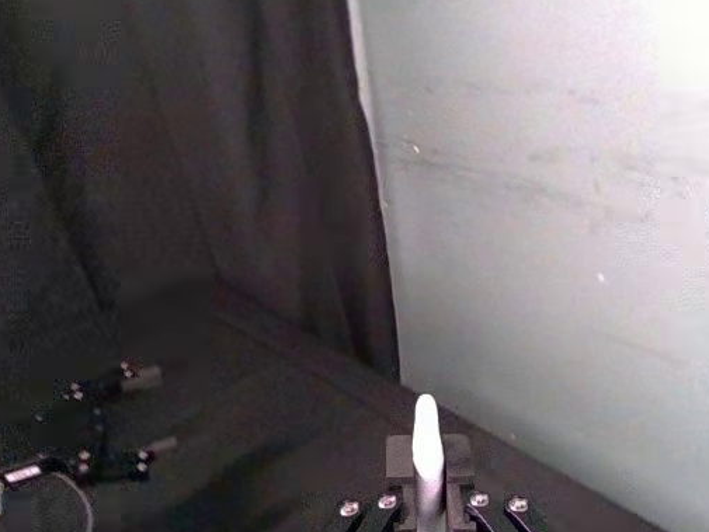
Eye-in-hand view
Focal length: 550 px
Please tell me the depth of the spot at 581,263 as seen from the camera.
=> 73.9 cm
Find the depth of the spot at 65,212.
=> 82.7 cm
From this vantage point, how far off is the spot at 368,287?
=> 102.6 cm
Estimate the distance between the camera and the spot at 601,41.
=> 60.4 cm
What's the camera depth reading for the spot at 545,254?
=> 77.8 cm
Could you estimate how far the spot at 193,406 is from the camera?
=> 66.7 cm
